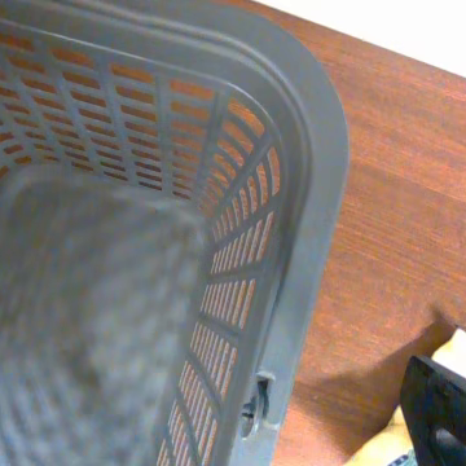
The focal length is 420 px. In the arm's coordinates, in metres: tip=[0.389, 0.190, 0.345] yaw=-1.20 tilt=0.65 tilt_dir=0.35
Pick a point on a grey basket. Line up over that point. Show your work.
Grey basket: pixel (91, 146)
Going straight down, the gripper lands at: (191, 331)
Error right in the picture ≈ -0.088 m
Error up in the picture ≈ 0.157 m
Picture right, in the arm's axes = (cos(yaw), sin(yaw)) = (cos(-1.20), sin(-1.20)) = (0.362, -0.932)
Picture up, in the arm's axes = (-sin(yaw), cos(yaw)) = (0.932, 0.362)
Move = error right × picture right + error up × picture up = -0.088 × (0.362, -0.932) + 0.157 × (0.932, 0.362) = (0.114, 0.139) m
Goal = tip + move = (0.389, 0.190) + (0.114, 0.139) = (0.503, 0.329) m
Distance to move = √(0.114² + 0.139²) = 0.180 m
Lined up already (within 0.02 m)? 0.180 ≥ 0.02, so no
